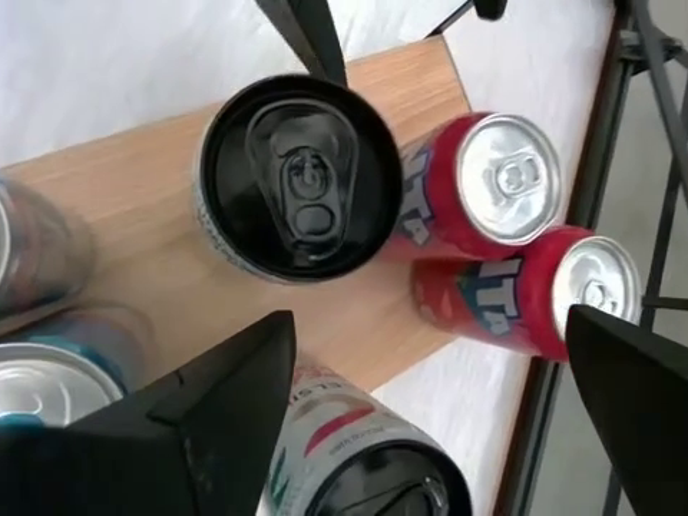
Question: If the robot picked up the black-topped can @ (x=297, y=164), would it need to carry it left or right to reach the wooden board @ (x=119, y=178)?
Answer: left

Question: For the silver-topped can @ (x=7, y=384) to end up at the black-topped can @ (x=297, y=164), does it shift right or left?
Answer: right

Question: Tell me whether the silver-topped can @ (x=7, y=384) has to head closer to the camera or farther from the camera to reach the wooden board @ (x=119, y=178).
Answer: farther

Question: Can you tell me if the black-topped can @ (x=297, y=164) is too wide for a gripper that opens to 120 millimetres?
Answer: no

